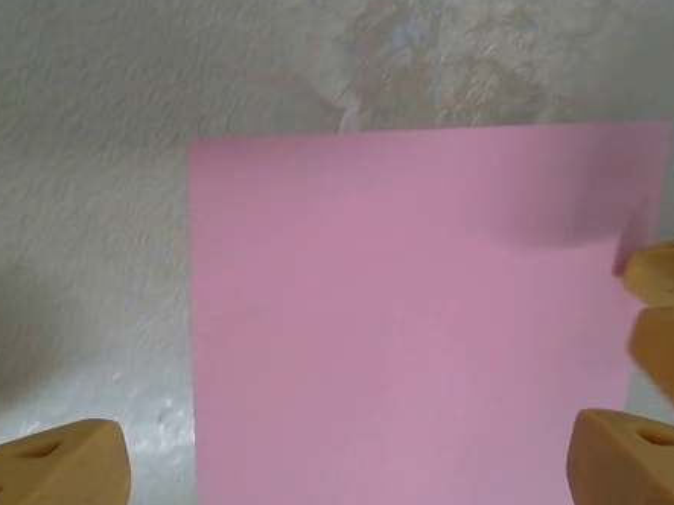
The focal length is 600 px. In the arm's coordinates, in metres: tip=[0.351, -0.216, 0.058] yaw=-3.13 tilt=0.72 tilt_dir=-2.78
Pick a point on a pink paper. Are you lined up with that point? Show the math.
Pink paper: pixel (413, 311)
Going straight down, the gripper lands at: (220, 351)
Offset right in the image ≈ 0.057 m
Offset up in the image ≈ -0.005 m (measured in the arm's xy plane; from this camera angle, the point appears above the landing spot)
Image right, in the arm's axes = (cos(yaw), sin(yaw)) = (cos(-3.13), sin(-3.13)) = (-1.000, -0.012)
Image up, in the arm's axes = (-sin(yaw), cos(yaw)) = (0.012, -1.000)
Move = offset right × image right + offset up × image up = 0.057 × (-1.000, -0.012) + (-0.005) × (0.012, -1.000) = (-0.057, 0.004) m
Target = tip + move = (0.351, -0.216) + (-0.057, 0.004) = (0.294, -0.212) m
Length of the move = √((-0.057)² + 0.004²) = 0.057 m
Lined up (within 0.02 m)? 0.057 ≥ 0.02, so no
